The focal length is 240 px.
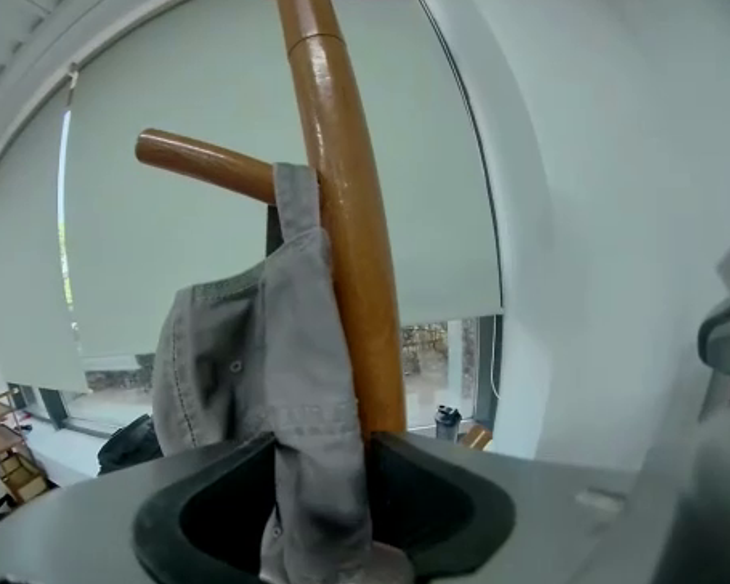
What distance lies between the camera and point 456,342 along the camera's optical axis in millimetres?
989

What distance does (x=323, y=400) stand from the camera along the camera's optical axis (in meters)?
0.077

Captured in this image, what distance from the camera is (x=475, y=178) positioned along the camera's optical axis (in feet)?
2.295

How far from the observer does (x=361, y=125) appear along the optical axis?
0.357ft

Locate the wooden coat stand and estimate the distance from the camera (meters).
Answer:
(352, 225), 0.114 meters

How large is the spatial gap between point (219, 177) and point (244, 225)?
0.633 metres

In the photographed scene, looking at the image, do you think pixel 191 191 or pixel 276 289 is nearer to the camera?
pixel 276 289

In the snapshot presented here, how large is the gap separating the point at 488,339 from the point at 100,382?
7.318 feet

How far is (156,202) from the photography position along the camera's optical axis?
24.07 inches

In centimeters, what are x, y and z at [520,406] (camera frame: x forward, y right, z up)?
(67.5, 50.3, -34.4)

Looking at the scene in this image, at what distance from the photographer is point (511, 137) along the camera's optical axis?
0.588 m

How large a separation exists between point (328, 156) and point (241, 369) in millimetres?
103

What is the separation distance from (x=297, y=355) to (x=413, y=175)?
71.7 cm

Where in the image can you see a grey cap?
(267,373)

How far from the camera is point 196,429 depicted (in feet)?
0.254

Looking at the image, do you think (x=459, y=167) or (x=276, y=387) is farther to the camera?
(x=459, y=167)

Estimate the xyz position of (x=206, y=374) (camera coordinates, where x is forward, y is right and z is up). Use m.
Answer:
(0.082, -0.065, -0.034)

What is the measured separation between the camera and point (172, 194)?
61.6cm

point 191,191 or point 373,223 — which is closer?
point 373,223
